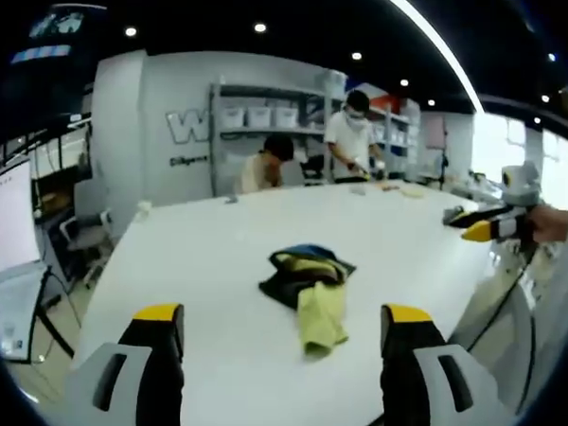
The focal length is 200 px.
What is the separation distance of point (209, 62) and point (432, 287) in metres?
3.243

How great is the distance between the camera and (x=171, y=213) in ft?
2.909

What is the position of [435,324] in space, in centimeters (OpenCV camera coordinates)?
(30.5, 21.8, 26.9)

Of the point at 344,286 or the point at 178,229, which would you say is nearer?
the point at 344,286

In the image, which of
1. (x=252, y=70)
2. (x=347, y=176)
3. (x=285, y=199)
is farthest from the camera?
(x=252, y=70)

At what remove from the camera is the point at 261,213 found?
89.2 cm

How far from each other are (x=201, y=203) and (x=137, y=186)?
162.6cm

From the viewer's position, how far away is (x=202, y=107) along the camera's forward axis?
232.4 cm

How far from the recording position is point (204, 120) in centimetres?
240.6

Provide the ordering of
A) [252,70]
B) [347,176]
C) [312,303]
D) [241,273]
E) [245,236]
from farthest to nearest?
[252,70], [347,176], [245,236], [241,273], [312,303]

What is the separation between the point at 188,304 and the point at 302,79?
351.4 centimetres

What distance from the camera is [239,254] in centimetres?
55.6

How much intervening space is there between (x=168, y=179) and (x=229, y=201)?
1.847m

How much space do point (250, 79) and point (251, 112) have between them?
0.870 meters

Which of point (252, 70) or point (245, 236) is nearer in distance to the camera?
point (245, 236)

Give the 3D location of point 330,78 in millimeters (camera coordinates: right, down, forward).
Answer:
(704, -2032, 2477)

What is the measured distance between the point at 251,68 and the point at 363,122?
1.943 meters

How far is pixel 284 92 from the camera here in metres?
2.397

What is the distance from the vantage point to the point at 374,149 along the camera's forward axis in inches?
72.33

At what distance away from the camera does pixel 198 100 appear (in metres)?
2.268

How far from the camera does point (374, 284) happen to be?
0.417m

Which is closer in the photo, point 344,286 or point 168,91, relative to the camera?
point 344,286

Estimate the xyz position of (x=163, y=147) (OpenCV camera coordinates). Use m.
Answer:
(-1.596, -0.886, 2.227)
